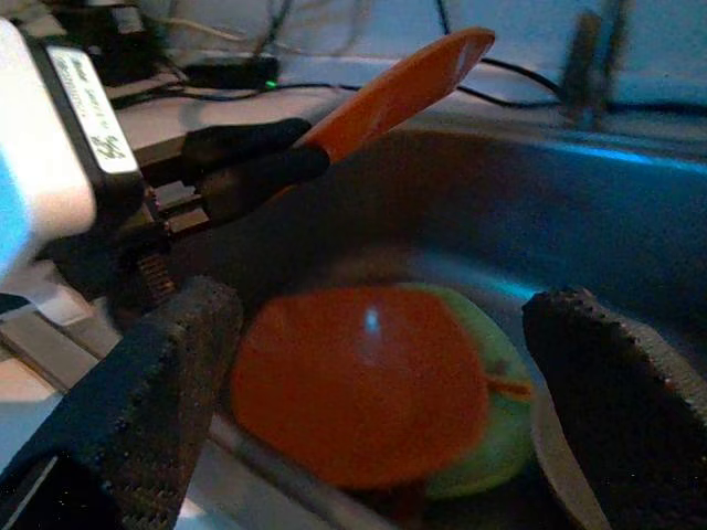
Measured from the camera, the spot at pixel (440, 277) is 492 millimeters away.
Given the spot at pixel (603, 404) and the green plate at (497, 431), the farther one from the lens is the green plate at (497, 431).
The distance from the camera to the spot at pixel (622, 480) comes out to 72 millimeters.
